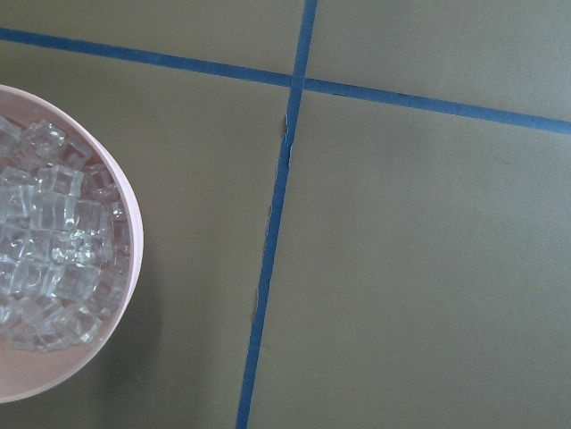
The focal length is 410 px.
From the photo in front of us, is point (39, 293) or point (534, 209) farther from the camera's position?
point (534, 209)

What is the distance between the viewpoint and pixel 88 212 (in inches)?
11.52

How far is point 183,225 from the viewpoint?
1.145 ft

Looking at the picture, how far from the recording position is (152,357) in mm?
354

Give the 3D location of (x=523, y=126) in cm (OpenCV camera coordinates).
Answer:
(20.1, -7.3, 34.9)

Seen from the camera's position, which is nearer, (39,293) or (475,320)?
(39,293)

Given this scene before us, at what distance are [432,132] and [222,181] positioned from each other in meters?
0.182

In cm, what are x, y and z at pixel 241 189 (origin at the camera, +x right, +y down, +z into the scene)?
(-3.8, -2.0, 34.9)

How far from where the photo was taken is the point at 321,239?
0.352 meters

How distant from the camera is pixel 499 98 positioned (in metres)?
0.348

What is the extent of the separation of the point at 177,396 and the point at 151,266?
0.114 metres

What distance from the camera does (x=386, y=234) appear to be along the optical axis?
352mm

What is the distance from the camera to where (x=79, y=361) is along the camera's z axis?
26.0 centimetres

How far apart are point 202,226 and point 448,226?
209 mm

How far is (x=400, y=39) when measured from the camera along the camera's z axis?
0.345 meters

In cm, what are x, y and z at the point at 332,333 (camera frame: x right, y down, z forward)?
(3.9, 10.4, 35.5)

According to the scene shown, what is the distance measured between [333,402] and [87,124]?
0.315 meters

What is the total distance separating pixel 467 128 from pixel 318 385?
25.4 centimetres

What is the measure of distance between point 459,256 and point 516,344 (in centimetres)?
9.2

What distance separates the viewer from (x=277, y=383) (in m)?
0.356

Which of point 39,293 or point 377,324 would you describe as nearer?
point 39,293
